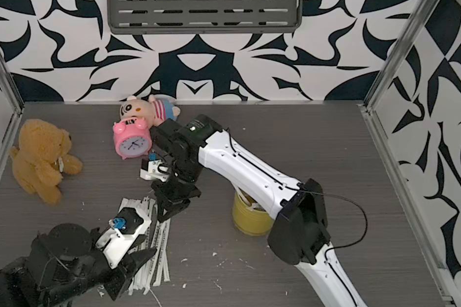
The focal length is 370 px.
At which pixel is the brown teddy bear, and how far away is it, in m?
(41, 157), 0.881 m
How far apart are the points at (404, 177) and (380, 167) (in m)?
0.09
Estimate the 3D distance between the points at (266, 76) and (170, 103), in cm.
32.7
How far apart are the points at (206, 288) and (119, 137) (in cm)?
45.0
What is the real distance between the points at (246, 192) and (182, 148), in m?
0.14
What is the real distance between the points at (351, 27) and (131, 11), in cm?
62.5
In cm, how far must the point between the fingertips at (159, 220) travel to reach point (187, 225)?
13.6
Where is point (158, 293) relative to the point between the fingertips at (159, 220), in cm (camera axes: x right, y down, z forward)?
-0.4, 16.9, 0.7
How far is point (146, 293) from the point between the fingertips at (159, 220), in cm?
17.0
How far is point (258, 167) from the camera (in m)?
0.63
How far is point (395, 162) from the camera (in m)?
1.15
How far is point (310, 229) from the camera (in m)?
0.62
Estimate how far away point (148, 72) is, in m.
1.18
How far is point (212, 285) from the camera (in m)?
0.87
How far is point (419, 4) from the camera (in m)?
0.99
